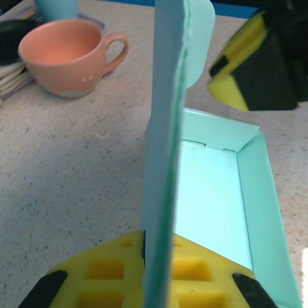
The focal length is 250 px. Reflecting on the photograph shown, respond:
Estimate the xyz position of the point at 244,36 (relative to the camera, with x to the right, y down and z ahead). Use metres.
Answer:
(0.077, -0.100, 0.215)

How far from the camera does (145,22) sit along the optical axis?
0.508m

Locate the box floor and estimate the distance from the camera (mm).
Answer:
(209, 193), 237 mm

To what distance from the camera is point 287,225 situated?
257 millimetres

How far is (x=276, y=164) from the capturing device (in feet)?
0.984

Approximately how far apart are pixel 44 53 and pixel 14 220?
0.807ft

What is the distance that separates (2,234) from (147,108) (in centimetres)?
23.9

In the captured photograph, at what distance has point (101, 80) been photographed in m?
0.405

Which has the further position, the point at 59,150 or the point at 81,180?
the point at 59,150

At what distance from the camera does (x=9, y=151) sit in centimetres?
32.7

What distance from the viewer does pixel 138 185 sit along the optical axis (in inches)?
11.49

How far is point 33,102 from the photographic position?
0.381m

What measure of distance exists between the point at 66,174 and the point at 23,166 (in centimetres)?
6.0

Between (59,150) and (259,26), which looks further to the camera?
(59,150)

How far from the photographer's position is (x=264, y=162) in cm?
22.3

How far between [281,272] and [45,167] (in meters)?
0.270

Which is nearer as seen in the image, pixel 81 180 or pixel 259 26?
pixel 259 26

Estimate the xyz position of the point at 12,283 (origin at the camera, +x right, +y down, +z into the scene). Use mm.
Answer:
(-136, 125, 234)
